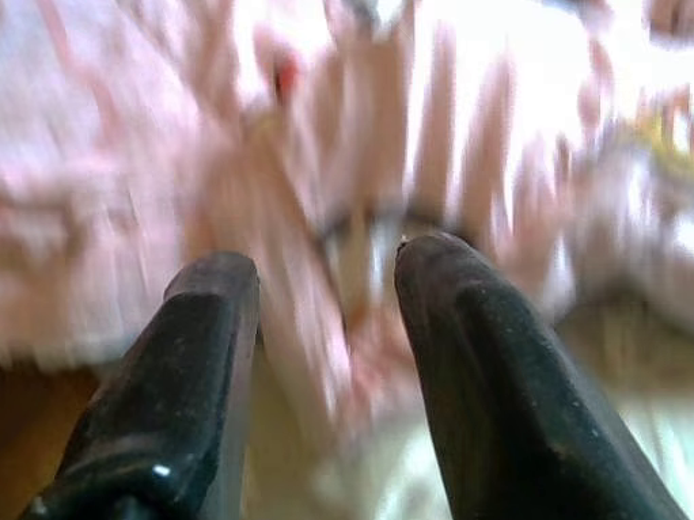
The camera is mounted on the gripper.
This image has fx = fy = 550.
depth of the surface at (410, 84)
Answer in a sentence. The distance between the lens and the surface at (410, 84) is 22.1 centimetres.
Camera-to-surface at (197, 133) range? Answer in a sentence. Measured from the camera, the surface at (197, 133) is 31.8 centimetres away.
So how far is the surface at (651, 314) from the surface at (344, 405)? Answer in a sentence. The straight-line distance between the surface at (651, 314) and the surface at (344, 405) is 18.5 centimetres.
